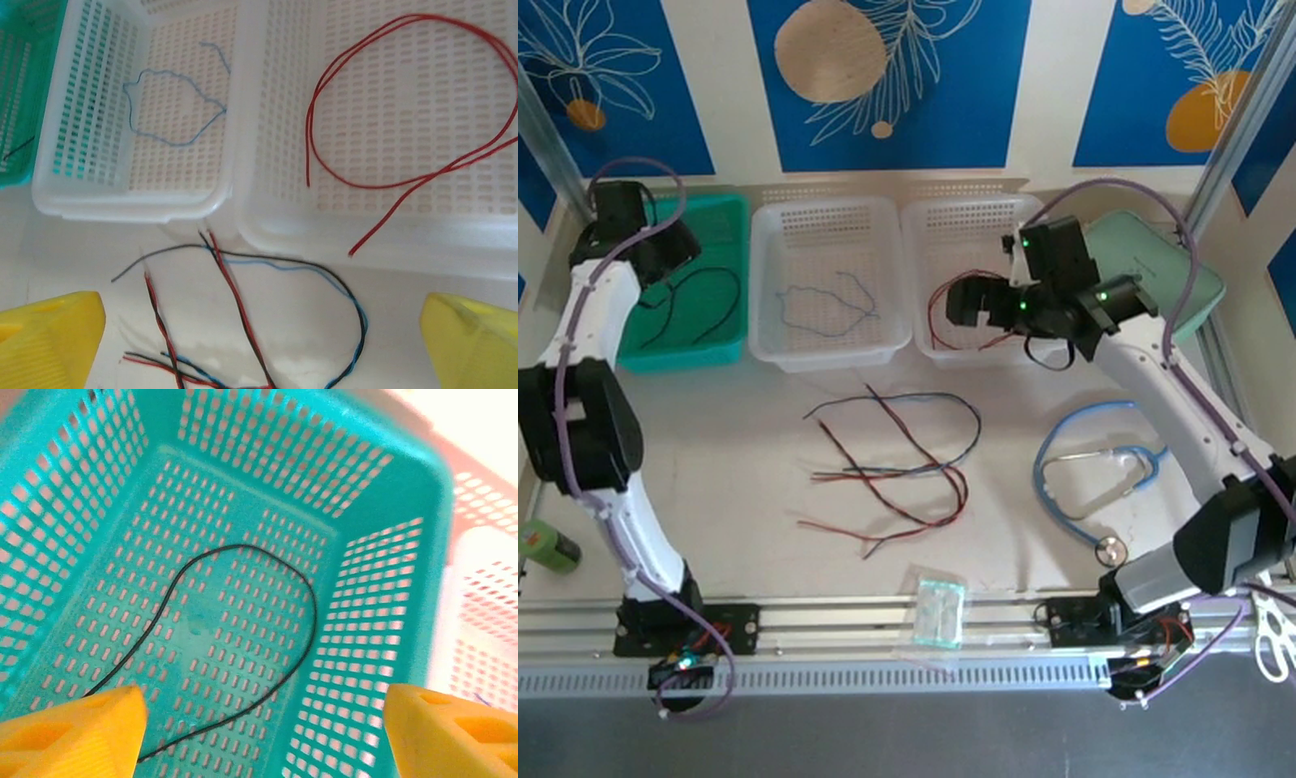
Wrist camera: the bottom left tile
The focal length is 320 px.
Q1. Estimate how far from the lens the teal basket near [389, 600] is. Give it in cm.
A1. 22.7 cm

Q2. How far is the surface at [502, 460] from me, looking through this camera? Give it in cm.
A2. 25.2 cm

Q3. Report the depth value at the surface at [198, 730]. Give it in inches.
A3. 9.3 in

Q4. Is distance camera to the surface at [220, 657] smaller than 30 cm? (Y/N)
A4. Y

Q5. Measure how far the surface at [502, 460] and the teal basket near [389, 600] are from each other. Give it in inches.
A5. 6.0 in

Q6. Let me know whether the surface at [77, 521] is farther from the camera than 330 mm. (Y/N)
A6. N

